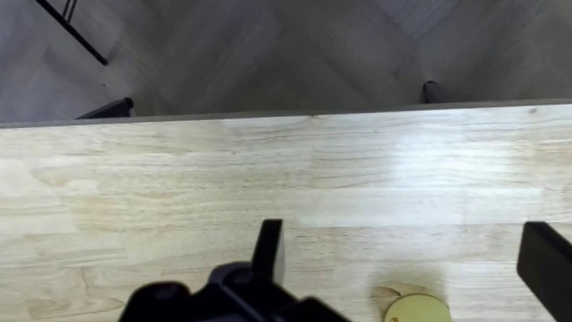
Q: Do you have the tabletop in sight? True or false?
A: true
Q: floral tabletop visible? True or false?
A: false
